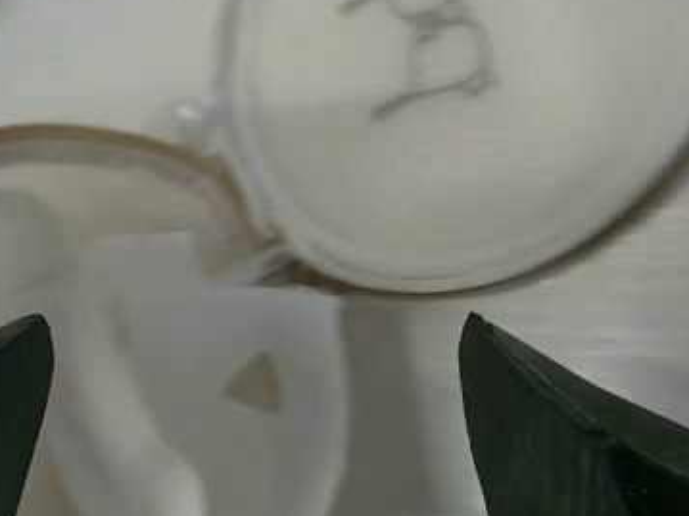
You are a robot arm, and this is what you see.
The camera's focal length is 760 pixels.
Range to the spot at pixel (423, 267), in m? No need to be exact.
It's roughly 0.22 m from the lens.
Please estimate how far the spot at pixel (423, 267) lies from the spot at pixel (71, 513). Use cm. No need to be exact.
I get 11 cm.
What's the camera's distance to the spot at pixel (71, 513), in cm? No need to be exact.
17 cm from the camera.
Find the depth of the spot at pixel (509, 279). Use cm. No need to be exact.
Roughly 21 cm.
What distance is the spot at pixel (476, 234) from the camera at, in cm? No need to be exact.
Maybe 21 cm.
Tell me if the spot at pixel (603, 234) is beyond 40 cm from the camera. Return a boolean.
false
